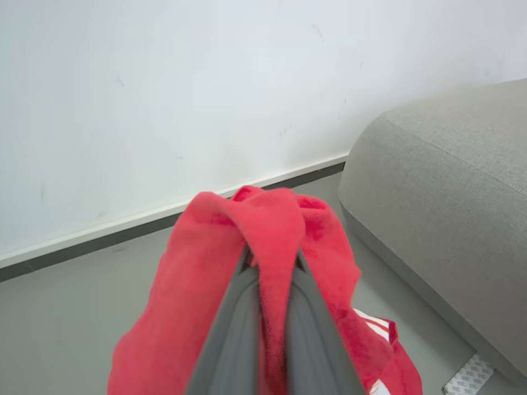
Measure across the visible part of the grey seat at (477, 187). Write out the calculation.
Physical span ≈ 53.1 cm
Endpoints: (477, 87), (477, 351)
Apparent span = 351 - 87 = 264 px
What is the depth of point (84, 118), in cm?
48.1
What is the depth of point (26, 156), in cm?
47.0
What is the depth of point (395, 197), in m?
0.51
